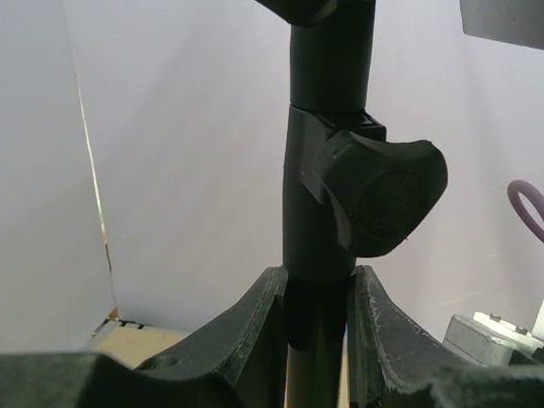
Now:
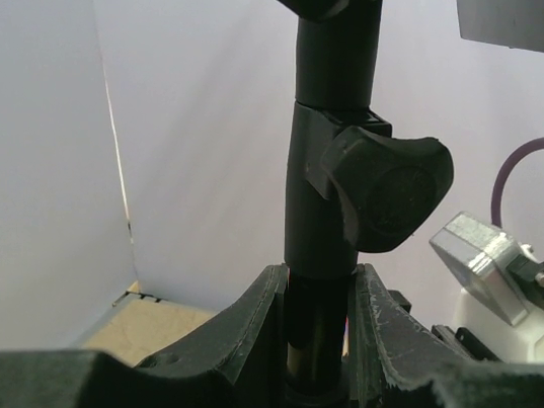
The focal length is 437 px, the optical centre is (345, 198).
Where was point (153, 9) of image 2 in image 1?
[133, 23]
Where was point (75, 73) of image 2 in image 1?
[48, 90]
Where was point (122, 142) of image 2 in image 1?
[98, 161]
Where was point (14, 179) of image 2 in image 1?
out of view
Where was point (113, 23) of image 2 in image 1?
[88, 37]
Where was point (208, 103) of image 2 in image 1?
[193, 120]
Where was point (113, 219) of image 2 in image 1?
[90, 242]
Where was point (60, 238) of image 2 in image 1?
[36, 267]
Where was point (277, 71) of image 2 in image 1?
[267, 86]
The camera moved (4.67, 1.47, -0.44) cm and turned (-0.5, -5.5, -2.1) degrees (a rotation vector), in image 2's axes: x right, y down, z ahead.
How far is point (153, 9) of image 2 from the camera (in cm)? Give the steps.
Match in image 1: (133, 23)
Lens distortion: small
Corrected for the turn = (133, 23) rotated by (0.5, 5.5, 2.1) degrees = (188, 19)
Shift in x = 188 - 153 = 35 px
Pixels from centre = 188 - 345 = -157 px
Depth = (focal length × move right - pixels from centre × move ahead) / shift = (437 × 4.67 - (-157) × (-0.44)) / 35 = (2040.79 - 69.08) / 35 = 1971.71 / 35 = 56.3 cm
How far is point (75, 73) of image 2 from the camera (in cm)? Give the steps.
Match in image 1: (48, 90)
Lens distortion: small
Corrected for the turn = (48, 90) rotated by (0.5, 5.5, 2.1) degrees = (109, 83)
Shift in x = 109 - 75 = 34 px
Pixels from centre = 109 - 345 = -236 px
Depth = (focal length × move right - pixels from centre × move ahead) / shift = (437 × 4.67 - (-236) × (-0.44)) / 34 = (2040.79 - 103.84) / 34 = 1936.95 / 34 = 57.0 cm
